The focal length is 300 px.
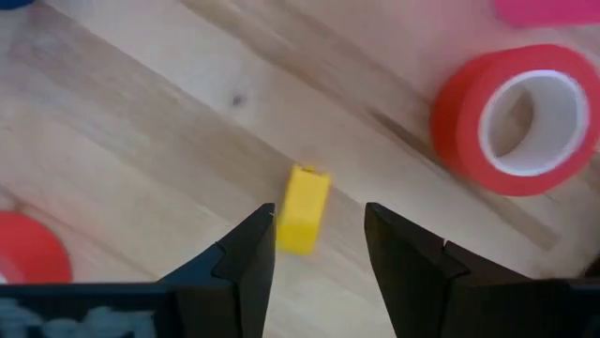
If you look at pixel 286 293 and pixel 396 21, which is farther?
pixel 286 293

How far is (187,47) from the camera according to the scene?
132mm

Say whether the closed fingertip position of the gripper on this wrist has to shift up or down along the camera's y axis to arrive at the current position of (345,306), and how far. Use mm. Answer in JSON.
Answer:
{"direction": "down", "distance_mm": 58}

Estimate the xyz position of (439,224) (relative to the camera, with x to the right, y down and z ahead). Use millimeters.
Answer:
(72, 30, 156)

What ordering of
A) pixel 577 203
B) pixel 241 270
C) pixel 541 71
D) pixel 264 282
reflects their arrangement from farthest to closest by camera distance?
pixel 577 203 > pixel 541 71 > pixel 264 282 > pixel 241 270

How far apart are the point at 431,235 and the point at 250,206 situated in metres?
0.09

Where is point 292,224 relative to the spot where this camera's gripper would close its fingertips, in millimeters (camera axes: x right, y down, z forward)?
(-13, 6, 22)

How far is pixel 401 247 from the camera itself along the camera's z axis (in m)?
0.08

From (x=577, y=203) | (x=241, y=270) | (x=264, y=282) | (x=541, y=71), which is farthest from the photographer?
(x=577, y=203)

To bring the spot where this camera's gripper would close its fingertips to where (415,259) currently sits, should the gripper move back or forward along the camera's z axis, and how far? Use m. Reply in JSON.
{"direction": "back", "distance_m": 0.035}

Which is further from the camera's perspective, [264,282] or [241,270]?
[264,282]

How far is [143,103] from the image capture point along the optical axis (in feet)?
0.45

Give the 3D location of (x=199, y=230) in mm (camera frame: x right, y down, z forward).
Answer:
(-50, 32, 154)

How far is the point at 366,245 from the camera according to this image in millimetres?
158

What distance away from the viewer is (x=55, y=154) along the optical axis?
0.468 ft

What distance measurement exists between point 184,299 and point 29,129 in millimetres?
154

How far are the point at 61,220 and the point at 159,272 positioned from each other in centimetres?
5.5

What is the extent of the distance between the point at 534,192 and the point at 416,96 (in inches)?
2.56

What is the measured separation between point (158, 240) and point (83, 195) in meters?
0.04

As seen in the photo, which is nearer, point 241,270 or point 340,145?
point 241,270

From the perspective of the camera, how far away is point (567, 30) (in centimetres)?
13.3

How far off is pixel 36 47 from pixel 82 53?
0.02 m

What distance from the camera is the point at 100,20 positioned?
12.9 cm

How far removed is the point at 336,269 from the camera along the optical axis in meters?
0.16

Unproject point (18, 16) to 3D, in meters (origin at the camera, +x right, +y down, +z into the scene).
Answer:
(-0.118, -0.063, 0.128)

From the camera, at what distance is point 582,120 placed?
4.72 inches

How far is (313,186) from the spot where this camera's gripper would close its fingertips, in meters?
0.02
